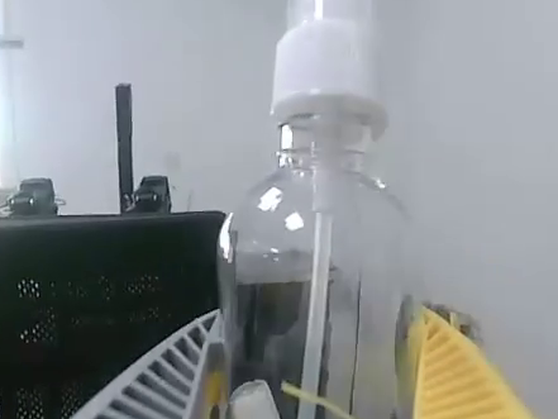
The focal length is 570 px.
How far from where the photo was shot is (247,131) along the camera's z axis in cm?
225.7

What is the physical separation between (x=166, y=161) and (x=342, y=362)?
6.952 feet

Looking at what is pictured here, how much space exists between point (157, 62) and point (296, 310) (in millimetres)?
2231

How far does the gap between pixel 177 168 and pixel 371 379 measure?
6.921ft

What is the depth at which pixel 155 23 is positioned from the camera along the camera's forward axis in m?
2.236

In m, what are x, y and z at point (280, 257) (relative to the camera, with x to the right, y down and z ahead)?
(0.000, 0.011, 0.131)

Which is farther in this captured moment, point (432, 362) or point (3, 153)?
point (3, 153)

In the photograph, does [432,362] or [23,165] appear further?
[23,165]

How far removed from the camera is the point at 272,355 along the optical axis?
0.129 metres

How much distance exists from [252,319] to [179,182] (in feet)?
6.853

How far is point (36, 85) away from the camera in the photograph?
2.178m

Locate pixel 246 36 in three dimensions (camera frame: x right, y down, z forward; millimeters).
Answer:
(-128, -679, 2274)

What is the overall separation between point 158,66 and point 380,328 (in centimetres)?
223.0

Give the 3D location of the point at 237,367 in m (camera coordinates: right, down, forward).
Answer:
(-0.010, 0.037, 0.134)

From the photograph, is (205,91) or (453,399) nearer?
(453,399)

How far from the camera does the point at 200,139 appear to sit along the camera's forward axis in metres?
2.222

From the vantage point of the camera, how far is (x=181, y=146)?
2208 mm

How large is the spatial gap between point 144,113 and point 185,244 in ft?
6.085

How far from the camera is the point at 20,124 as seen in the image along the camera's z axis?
215.8 cm

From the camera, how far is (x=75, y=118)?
7.142 ft

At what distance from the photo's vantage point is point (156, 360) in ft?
0.411
